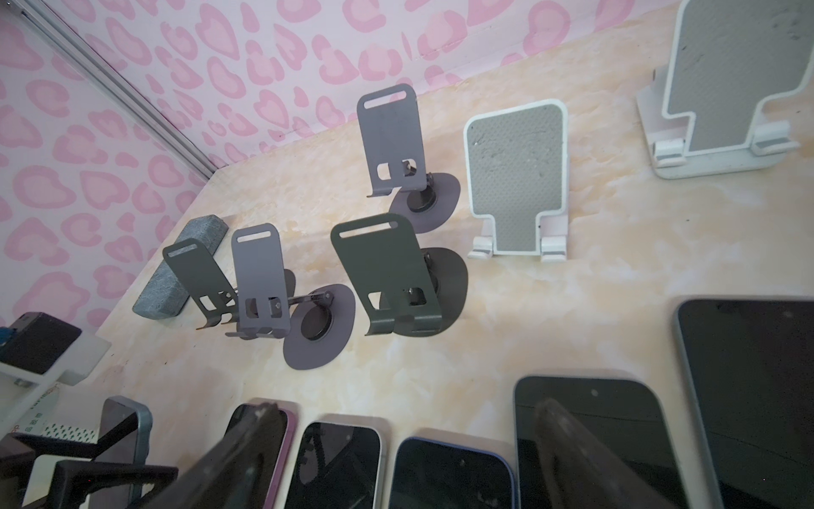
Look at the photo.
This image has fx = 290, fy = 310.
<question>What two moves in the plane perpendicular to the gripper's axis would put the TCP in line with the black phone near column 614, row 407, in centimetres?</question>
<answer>Right 11.2 cm / down 4.7 cm</answer>
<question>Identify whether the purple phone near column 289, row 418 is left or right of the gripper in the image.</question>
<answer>Left</answer>
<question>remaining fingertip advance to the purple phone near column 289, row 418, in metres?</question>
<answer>0.093 m</answer>
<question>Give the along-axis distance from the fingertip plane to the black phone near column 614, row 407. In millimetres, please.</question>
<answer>37 mm</answer>
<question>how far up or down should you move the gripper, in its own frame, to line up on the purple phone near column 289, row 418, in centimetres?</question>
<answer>Down 13.1 cm</answer>
